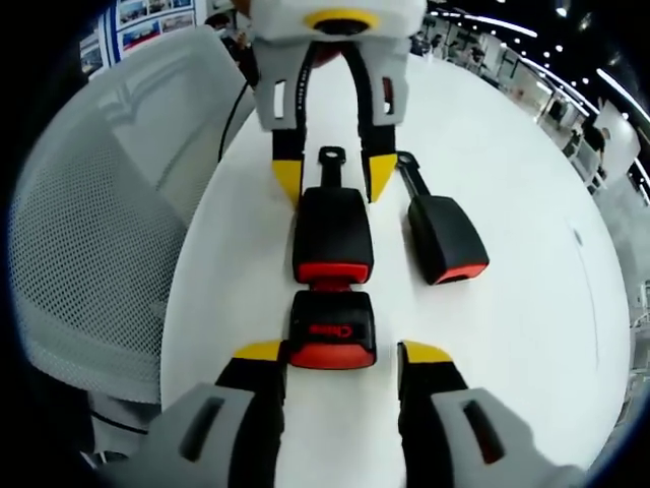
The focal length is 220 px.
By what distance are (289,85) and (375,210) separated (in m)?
0.123

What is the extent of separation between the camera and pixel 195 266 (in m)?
0.150

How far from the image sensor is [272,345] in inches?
3.82

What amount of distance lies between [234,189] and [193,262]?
3.20 inches

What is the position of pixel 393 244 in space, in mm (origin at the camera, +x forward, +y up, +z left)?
(169, 4, -50)

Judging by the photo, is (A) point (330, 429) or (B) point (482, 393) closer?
(B) point (482, 393)

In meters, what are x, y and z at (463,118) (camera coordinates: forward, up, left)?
(0.323, 0.272, -0.274)

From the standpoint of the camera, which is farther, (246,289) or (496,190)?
(496,190)

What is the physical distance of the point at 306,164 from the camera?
0.208 meters

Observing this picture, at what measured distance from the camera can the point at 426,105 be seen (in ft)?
1.065

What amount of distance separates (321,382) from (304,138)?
161 mm

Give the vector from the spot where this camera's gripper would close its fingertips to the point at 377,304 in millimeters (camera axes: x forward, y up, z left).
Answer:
(20, 23, -28)

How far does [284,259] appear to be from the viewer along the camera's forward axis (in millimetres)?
158

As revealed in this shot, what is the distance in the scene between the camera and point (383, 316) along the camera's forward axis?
141 mm

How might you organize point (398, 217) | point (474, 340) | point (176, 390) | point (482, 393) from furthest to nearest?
point (398, 217) > point (474, 340) > point (176, 390) > point (482, 393)

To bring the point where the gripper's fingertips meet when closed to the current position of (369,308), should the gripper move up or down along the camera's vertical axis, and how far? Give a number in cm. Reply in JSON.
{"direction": "up", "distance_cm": 2.8}

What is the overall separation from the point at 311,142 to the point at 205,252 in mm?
166

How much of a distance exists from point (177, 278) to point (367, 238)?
154mm

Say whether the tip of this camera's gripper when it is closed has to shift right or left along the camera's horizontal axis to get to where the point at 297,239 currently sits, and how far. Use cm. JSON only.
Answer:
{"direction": "left", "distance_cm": 2.6}

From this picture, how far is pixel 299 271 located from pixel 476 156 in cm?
31.2

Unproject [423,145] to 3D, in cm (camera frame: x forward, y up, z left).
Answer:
(24.3, 13.6, -12.1)

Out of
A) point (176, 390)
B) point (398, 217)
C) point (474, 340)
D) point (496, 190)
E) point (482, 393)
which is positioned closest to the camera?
point (482, 393)

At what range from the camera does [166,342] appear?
119mm

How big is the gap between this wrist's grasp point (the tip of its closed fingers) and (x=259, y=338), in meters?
0.053

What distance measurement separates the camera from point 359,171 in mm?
207

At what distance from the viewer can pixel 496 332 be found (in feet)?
0.439

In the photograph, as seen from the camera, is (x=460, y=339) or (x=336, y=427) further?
(x=460, y=339)
